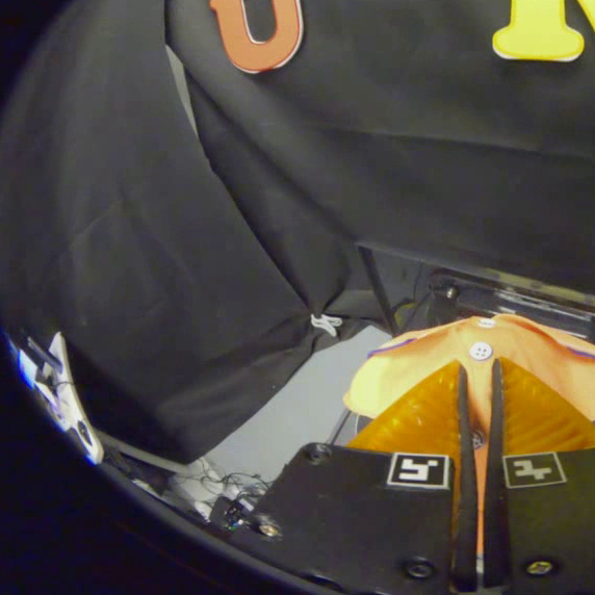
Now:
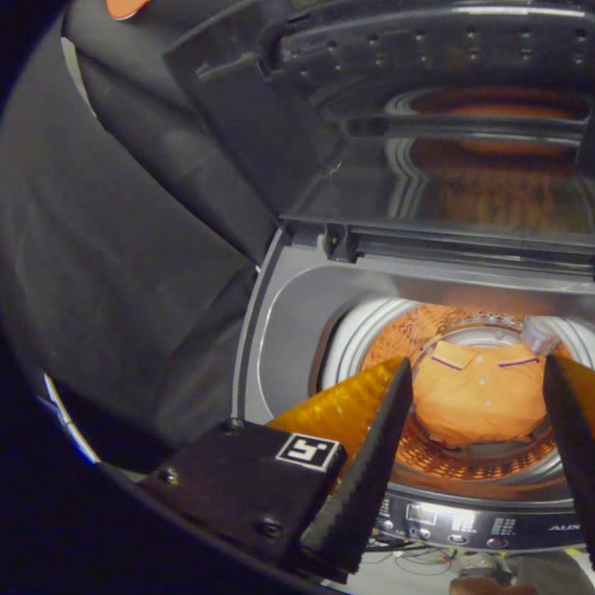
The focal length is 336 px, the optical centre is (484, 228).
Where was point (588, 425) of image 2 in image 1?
on the gripper
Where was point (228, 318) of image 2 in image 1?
[272, 348]
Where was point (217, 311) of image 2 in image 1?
[266, 341]
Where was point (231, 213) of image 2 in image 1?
[307, 269]
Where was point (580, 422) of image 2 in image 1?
on the gripper
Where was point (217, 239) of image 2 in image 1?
[288, 286]
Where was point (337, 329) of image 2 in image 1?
hidden
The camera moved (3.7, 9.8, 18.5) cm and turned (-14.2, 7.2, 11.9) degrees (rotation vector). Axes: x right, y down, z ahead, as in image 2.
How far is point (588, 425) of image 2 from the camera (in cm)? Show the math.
Match in image 1: it moves with the camera, so can't triangulate
Depth by eye ≈ 8.7 cm
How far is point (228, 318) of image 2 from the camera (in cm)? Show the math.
Match in image 1: (272, 348)
Lens distortion: too large to triangulate
Depth by eye ≈ 87.9 cm
